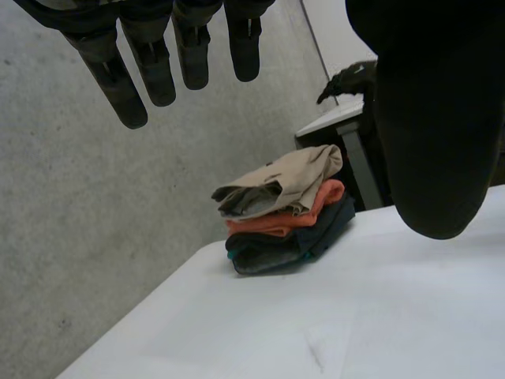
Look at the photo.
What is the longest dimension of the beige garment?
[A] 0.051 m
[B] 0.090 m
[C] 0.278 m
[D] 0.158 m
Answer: C
